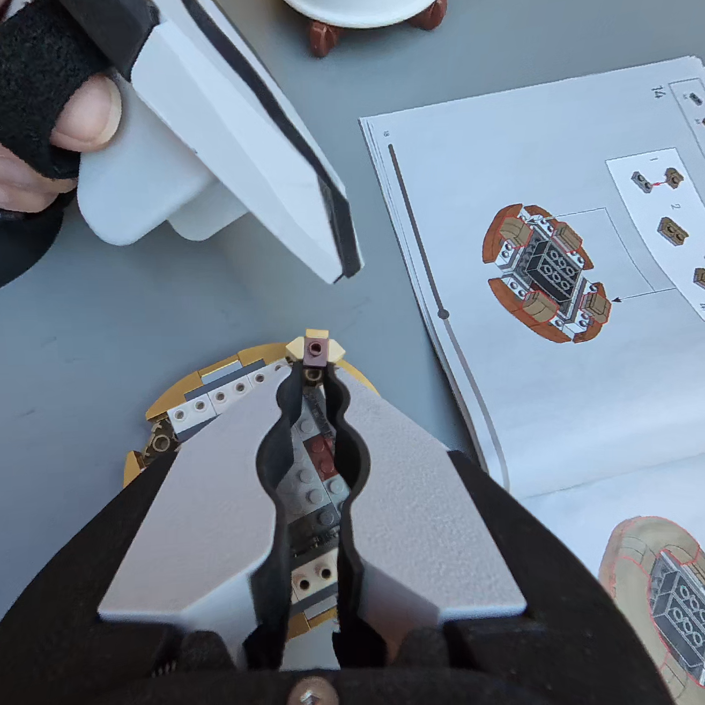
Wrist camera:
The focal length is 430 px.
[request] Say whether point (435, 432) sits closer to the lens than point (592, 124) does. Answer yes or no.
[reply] yes
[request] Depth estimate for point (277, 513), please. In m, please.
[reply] 0.076 m
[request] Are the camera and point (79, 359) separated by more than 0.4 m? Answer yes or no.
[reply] no
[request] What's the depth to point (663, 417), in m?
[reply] 0.172 m
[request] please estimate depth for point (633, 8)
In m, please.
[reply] 0.270 m
